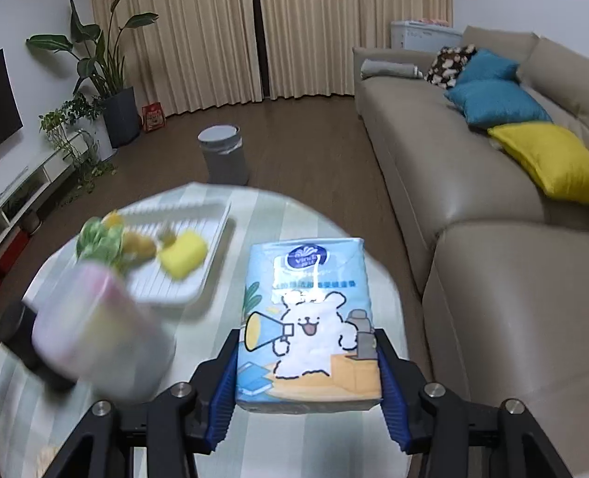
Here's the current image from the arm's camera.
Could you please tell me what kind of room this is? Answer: A living room.
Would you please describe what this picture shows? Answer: A black and blue gripper holds a light-blue pack with a cartoon white animal on it above a table with a striped cloth, with a sofa, cushions, plants and curtains around the room.
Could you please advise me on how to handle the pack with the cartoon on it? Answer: Please hold it gently by its sides so that the soft packaging isn't crushed.
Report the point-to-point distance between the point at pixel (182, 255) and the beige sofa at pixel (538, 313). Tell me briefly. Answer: Approximately 22 inches.
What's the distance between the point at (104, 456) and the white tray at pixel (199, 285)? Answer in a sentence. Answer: They're about 11 inches apart.
